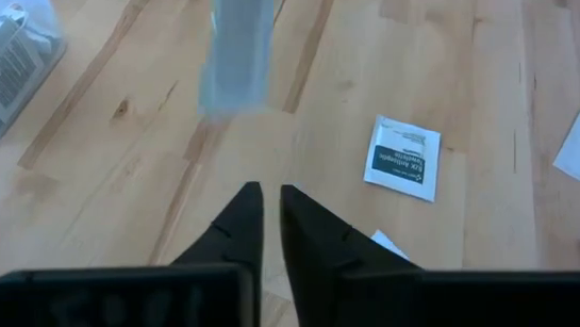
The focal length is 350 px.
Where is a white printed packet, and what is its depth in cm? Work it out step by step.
Location: (401, 167)
Endpoints: (369, 148), (437, 168)
Apparent size = √((437 − 369)² + (168 − 148)²) = 71 px
Physical size ≈ 5.0 cm
Distance = focal length × physical size ÷ apparent size = 350 × 5.0 ÷ 71 = 24.6 cm
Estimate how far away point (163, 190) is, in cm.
23.6
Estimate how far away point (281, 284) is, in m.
0.209
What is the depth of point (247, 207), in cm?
8.7
